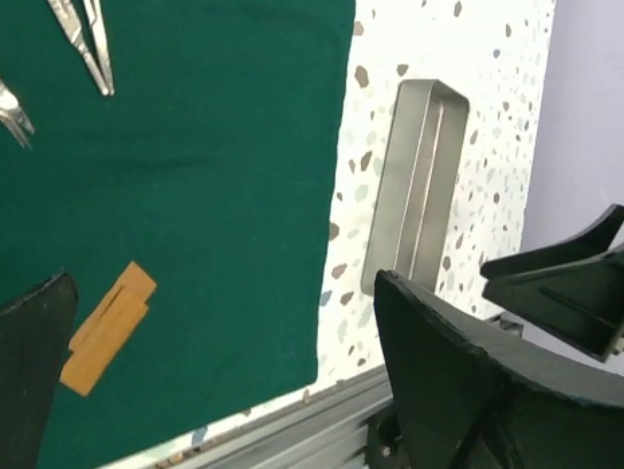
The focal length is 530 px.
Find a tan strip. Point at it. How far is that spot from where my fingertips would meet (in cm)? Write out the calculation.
Where the fingertips would meet: pixel (225, 277), depth ≈ 14.8 cm
Tan strip: pixel (108, 328), depth ≈ 29.0 cm
Forward = object depth − fingertip depth = 29.0 − 14.8 = 14.2 cm
Right of the fingertips ≈ -7.3 cm
Down from the fingertips ≈ 5.2 cm
Total distance = √(forward² + right² + down²) = √(14.2² + (-7.3)² + 5.2²) = 16.8 cm
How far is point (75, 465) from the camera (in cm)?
28.7
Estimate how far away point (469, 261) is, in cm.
62.5
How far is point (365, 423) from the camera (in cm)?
50.3
